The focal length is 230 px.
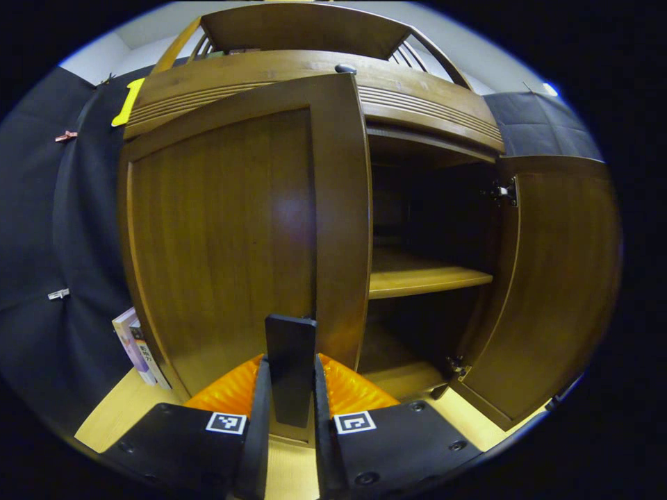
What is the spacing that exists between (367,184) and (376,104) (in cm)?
18.4

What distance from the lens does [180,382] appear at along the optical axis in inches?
9.06

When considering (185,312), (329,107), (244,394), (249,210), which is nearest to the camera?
(244,394)

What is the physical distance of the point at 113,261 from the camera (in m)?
0.486

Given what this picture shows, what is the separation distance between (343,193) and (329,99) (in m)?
0.074

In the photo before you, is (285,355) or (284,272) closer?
(285,355)

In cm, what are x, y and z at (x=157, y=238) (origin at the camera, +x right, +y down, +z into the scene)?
(-17.3, -1.4, 17.0)

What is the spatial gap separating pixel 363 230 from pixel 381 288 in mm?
167

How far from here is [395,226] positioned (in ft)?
2.124

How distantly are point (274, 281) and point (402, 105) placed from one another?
28.2cm

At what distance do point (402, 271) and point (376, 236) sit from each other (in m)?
0.283

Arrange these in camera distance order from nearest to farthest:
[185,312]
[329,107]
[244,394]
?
[244,394] → [329,107] → [185,312]

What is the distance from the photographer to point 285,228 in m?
0.142

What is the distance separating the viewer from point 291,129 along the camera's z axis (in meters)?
0.126

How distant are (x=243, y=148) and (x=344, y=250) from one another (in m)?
0.108

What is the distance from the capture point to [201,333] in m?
0.184

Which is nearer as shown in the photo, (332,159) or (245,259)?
(332,159)

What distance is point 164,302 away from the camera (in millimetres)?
188

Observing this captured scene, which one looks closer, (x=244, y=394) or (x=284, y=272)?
(x=244, y=394)

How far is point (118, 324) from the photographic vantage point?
0.952ft

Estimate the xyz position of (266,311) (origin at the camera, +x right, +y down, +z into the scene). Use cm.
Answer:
(-5.1, 5.5, 16.0)

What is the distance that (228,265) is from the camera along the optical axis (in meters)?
0.159

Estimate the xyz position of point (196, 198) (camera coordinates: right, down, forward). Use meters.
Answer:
(-0.108, -0.049, 0.151)
